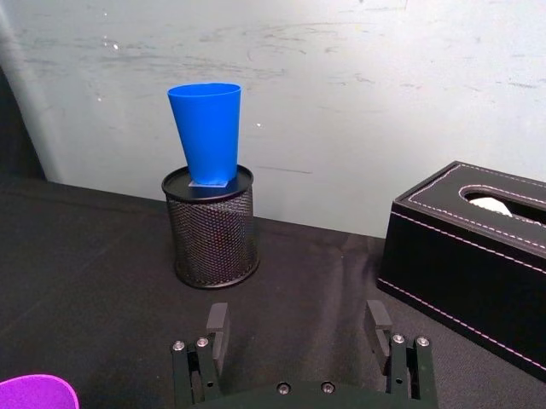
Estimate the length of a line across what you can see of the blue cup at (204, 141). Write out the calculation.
True span ≈ 9.7 cm
Edges: (204, 83), (204, 186)
Span in the image = 186 − 83 = 103 px
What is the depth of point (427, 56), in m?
0.509
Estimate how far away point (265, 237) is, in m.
0.396
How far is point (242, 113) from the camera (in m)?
0.669
